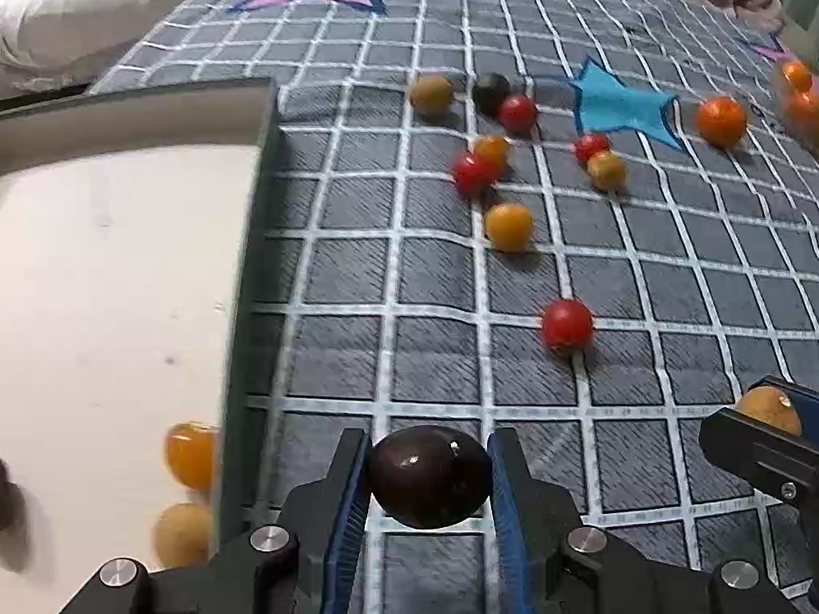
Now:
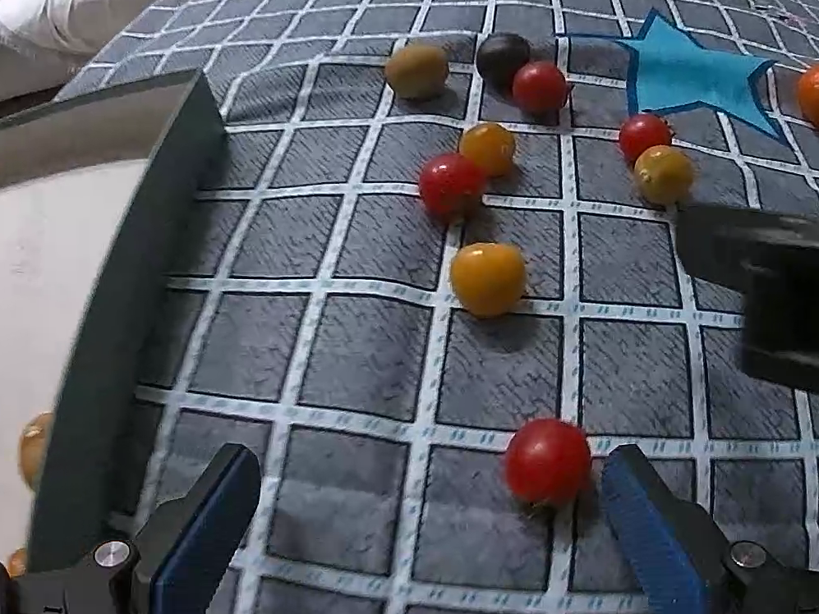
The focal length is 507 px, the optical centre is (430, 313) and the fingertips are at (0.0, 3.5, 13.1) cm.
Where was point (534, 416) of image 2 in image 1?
[548, 307]
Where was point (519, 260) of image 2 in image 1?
[529, 217]
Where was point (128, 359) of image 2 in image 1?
[249, 286]
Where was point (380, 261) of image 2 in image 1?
[435, 218]
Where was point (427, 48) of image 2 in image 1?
[437, 80]
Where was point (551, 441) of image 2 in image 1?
[569, 311]
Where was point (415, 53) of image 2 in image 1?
[429, 83]
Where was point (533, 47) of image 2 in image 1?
[510, 84]
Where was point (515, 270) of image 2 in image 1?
[528, 223]
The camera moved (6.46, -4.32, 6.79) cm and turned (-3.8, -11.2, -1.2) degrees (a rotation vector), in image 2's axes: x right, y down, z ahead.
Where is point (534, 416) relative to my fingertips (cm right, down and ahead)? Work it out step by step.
In image 1: (548, 307)
Lens distortion: small
Without the rotation = (548, 307) rotated by (3.8, 11.2, 1.2) degrees = (660, 275)
Disparity in y = 275 − 416 = -141 px
Pixels from centre = 275 − 313 = -38 px
Depth = (focal length × move down − pixels from centre × move ahead) / disparity = (507 × (-4.32) − (-38) × 6.79) / (-141) = (-2190.24 − (-258.02)) / (-141) = -1932.22 / (-141) = 13.7 cm
Right of the camera = (x − centre x) × depth / focal length = (534 − 430) × 13.7 / 507 = 2.8 cm
Down from the camera = (y − centre y) × depth / focal length = (416 − 313) × 13.7 / 507 = 2.8 cm
From the fingertips = (right, down, depth) − fingertips = (2.8, 2.8, 13.7) − (0.0, 3.5, 13.1) = (2.8, -0.7, 0.6) cm
If I closed now, would that point be between the fingertips? maybe
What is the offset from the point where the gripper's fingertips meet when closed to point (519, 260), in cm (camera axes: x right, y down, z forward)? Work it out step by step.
In image 1: (529, 217)
Lens distortion: small
Without the rotation = (529, 217) rotated by (3.8, 11.2, 1.2) degrees = (642, 178)
Disparity in x = 642 − 519 = 123 px
Pixels from centre = 642 − 430 = 212 px
Depth = (focal length × move right − pixels from centre × move ahead) / disparity = (507 × 6.46 − 212 × 6.79) / 123 = (3275.22 − 1439.48) / 123 = 1835.74 / 123 = 14.9 cm
Right of the camera = (x − centre x) × depth / focal length = (519 − 430) × 14.9 / 507 = 2.6 cm
Down from the camera = (y − centre y) × depth / focal length = (260 − 313) × 14.9 / 507 = -1.6 cm
From the fingertips = (right, down, depth) − fingertips = (2.6, -1.6, 14.9) − (0.0, 3.5, 13.1) = (2.6, -5.1, 1.8) cm
If I closed now, would that point be between the fingertips? no
